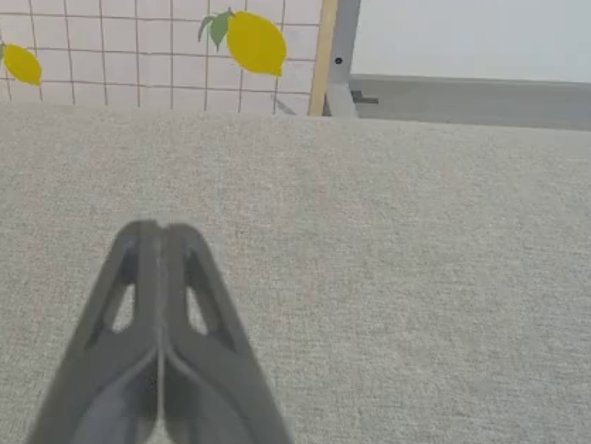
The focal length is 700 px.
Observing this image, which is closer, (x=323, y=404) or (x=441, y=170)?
(x=323, y=404)

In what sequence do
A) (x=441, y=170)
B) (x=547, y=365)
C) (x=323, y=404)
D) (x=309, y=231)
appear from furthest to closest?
(x=441, y=170) > (x=309, y=231) > (x=547, y=365) > (x=323, y=404)

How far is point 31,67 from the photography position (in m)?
0.88

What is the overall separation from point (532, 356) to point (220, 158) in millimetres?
184

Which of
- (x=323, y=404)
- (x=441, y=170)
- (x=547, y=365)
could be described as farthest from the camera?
(x=441, y=170)

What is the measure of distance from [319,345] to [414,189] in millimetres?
132

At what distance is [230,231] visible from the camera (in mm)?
349

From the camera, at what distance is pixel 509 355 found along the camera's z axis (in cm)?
31.3

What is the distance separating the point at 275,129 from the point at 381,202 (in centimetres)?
8.6

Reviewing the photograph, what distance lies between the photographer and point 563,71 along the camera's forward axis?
111.1cm

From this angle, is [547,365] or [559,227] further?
[559,227]

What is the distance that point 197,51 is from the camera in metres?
0.88

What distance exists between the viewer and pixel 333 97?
3.360ft

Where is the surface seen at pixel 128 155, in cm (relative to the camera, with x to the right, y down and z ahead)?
(-9.5, -3.8, 39.1)

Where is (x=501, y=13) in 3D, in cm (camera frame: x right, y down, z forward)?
(28.0, -29.3, 104.9)

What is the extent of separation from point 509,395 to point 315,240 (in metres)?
0.11

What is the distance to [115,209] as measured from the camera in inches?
13.75

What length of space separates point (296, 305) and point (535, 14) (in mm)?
869

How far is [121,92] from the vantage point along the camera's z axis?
885 millimetres

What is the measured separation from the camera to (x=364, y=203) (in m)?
0.39

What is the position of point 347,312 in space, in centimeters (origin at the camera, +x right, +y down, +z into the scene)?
(2.1, 3.9, 31.8)

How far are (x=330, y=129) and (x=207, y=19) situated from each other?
46.9 cm

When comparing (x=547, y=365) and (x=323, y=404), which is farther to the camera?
(x=547, y=365)
